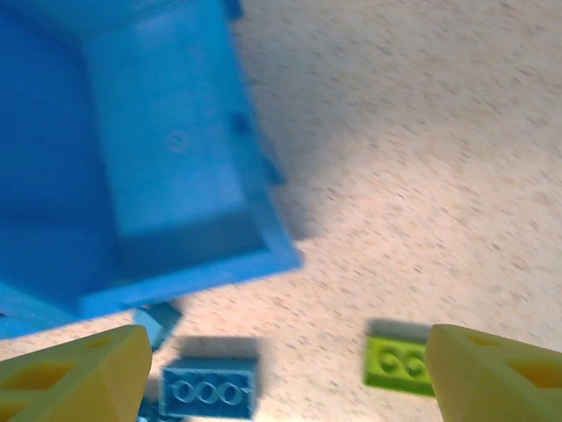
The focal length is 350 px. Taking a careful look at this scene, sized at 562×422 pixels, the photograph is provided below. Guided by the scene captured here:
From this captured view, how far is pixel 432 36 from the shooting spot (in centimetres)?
24.4

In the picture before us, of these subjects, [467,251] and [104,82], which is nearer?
[467,251]

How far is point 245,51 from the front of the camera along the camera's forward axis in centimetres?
26.4

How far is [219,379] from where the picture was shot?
0.761 ft

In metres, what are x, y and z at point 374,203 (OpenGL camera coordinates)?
(0.065, 0.008, -0.241)

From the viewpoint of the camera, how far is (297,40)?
259 mm

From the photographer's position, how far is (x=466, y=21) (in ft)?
0.791

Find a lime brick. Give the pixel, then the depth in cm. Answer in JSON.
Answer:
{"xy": [399, 365], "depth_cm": 22.4}

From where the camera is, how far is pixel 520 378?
6.2 centimetres

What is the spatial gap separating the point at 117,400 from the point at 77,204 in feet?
0.626

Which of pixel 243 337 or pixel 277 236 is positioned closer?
pixel 277 236

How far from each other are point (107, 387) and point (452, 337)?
0.078m

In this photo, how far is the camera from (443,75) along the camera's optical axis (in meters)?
0.241

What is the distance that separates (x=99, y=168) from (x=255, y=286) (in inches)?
5.95

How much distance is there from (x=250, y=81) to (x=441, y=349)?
23.2 centimetres

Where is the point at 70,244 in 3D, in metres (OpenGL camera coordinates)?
(-0.133, -0.019, -0.215)

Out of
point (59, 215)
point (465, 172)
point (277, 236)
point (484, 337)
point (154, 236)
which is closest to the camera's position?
point (484, 337)

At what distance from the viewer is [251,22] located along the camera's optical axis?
26.5 centimetres
